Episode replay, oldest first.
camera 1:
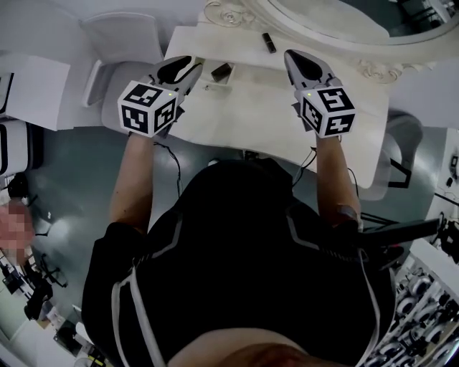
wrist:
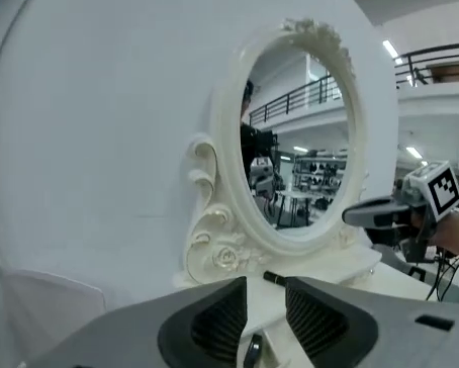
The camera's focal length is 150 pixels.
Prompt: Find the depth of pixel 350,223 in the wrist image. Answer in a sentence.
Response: Along the camera's viewing axis, pixel 350,223 in the wrist image is 7.4 inches out.

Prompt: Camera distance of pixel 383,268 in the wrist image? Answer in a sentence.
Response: Along the camera's viewing axis, pixel 383,268 in the wrist image is 15.4 inches out.

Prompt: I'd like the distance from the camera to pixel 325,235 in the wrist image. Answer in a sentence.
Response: Relative to the camera, pixel 325,235 in the wrist image sits at a depth of 15.9 inches.

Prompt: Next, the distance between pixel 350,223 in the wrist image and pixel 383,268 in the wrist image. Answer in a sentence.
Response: The segment joining pixel 350,223 in the wrist image and pixel 383,268 in the wrist image has a length of 23.6 inches.

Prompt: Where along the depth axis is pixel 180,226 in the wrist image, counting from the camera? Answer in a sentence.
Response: Pixel 180,226 in the wrist image has a depth from the camera of 12.9 inches.

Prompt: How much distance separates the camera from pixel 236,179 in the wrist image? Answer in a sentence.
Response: Measured from the camera, pixel 236,179 in the wrist image is 11.8 inches away.

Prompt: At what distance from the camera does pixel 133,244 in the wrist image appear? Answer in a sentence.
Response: The distance from the camera to pixel 133,244 in the wrist image is 12.5 inches.

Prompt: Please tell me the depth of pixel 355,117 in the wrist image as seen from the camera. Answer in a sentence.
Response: The camera is separated from pixel 355,117 in the wrist image by 16.6 inches.

